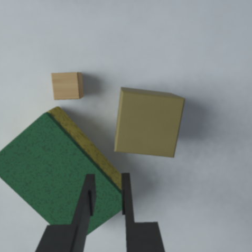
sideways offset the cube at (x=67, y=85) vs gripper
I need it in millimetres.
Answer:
Left 35 millimetres
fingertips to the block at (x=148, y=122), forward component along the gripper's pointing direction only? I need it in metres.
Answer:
Around 0.017 metres
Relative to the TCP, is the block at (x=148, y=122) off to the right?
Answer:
Yes
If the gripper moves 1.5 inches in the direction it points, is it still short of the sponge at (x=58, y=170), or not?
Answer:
No
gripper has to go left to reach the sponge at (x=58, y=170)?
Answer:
Yes
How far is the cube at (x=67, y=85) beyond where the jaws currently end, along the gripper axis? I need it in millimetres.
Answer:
Around 43 millimetres
